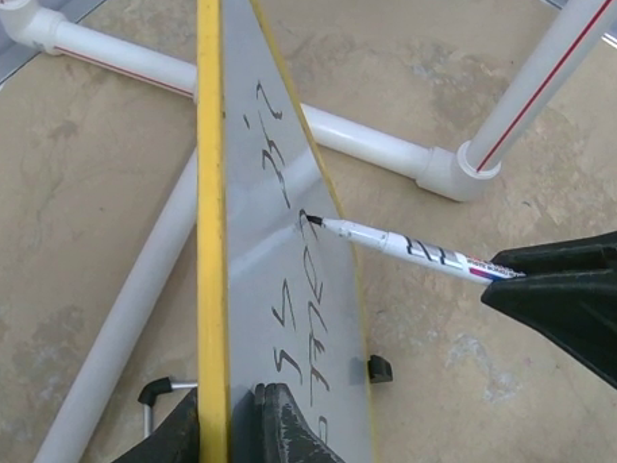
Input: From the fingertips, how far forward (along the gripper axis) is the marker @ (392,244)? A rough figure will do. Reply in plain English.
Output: The forward distance from the fingertips along the tool axis to the marker @ (392,244) is 4in.
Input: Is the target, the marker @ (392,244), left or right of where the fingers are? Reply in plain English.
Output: The side of the gripper that the marker @ (392,244) is on is the right.
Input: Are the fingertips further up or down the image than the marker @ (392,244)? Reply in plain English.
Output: The fingertips are further down in the image.
